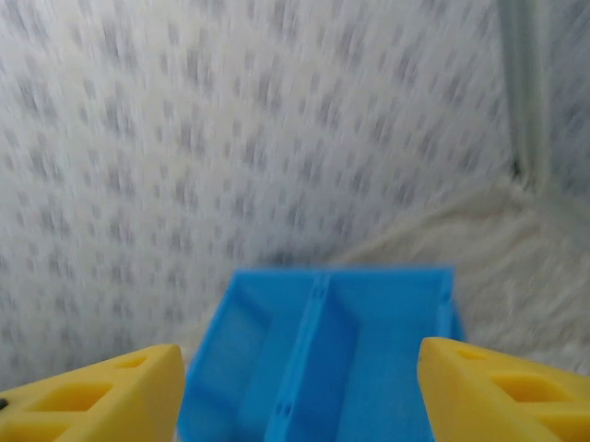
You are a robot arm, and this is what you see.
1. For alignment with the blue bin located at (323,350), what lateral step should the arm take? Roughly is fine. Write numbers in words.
right: three centimetres
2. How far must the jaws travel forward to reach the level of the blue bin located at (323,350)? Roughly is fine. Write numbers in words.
twenty-four centimetres
